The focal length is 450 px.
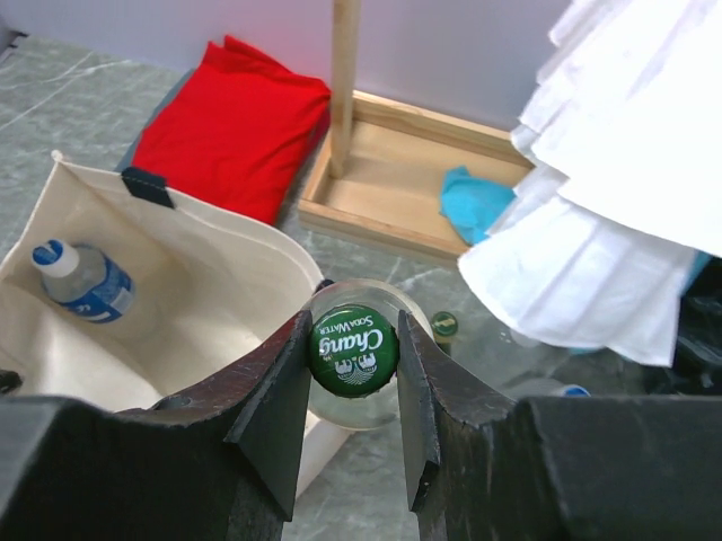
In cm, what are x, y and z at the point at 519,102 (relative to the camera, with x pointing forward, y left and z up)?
(64.9, -22.0, 24.4)

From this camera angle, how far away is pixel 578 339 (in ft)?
0.96

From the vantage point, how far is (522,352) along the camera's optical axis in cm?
41.9

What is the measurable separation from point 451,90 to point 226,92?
34.4 cm

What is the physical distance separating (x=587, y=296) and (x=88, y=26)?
863mm

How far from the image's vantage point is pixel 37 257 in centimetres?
37.6

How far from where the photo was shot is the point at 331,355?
103 mm

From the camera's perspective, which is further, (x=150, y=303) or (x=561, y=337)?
(x=150, y=303)

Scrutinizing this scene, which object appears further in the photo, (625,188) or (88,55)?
(88,55)

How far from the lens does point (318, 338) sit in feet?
0.39

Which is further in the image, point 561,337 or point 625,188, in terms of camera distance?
point 561,337

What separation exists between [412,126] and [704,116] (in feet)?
1.76

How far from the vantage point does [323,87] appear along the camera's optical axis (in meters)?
0.70

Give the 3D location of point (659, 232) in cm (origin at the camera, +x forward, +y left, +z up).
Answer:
(21.3, -14.1, 1.7)

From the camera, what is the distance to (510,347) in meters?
0.42

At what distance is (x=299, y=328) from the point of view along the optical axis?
0.12 metres

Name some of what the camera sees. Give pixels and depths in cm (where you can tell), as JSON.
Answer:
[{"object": "teal cloth", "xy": [480, 203], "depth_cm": 65.6}, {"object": "blue-capped water bottle", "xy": [82, 283]}, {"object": "green cap", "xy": [442, 325], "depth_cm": 40.5}]

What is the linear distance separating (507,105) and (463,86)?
0.07 meters
